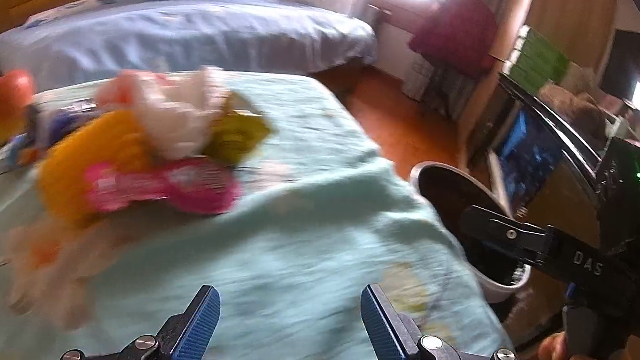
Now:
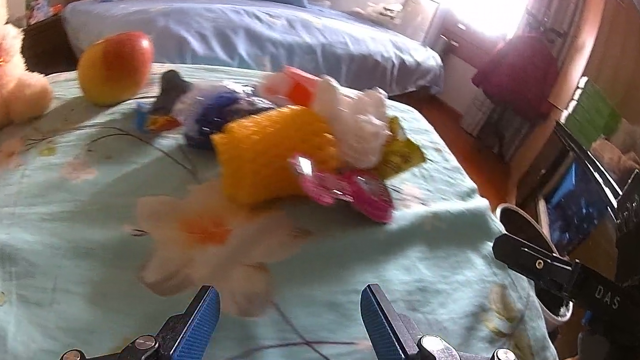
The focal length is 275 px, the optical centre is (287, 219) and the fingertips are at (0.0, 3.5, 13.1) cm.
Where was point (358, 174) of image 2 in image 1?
[179, 165]
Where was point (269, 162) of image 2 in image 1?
[75, 178]
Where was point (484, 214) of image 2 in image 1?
[377, 179]
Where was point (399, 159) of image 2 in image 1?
[239, 137]
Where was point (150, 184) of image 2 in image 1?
[15, 217]
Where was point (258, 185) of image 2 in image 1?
[69, 202]
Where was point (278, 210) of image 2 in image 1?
[102, 221]
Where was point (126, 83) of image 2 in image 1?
[11, 121]
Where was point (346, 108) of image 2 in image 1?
[156, 99]
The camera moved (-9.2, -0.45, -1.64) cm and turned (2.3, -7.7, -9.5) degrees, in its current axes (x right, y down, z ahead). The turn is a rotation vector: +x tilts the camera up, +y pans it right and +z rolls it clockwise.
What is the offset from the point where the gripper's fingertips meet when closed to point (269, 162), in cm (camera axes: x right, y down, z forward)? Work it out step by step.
Same point in image 1: (75, 178)
Lens distortion: too large to triangulate
Estimated depth ≈ 15.8 cm
Right of the camera = (x − centre x) × depth ÷ focal length = (269 − 287) × 15.8 ÷ 275 = -1.0 cm
Down from the camera = (y − centre y) × depth ÷ focal length = (162 − 219) × 15.8 ÷ 275 = -3.3 cm
Offset = (right, down, depth) − fingertips = (-1.0, -3.3, 15.8) − (0.0, 3.5, 13.1) = (-1.0, -6.8, 2.7) cm
Between the fingers? no
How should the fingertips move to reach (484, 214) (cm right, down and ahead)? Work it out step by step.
Same point in image 1: (377, 179)
Lens distortion: too large to triangulate
Estimated depth ≈ 23.1 cm
Right of the camera ≈ 20.4 cm
Down from the camera ≈ -0.5 cm
Offset = (right, down, depth) − fingertips = (20.4, -0.5, 23.1) − (0.0, 3.5, 13.1) = (20.4, -4.0, 10.0) cm
Between the fingers? no
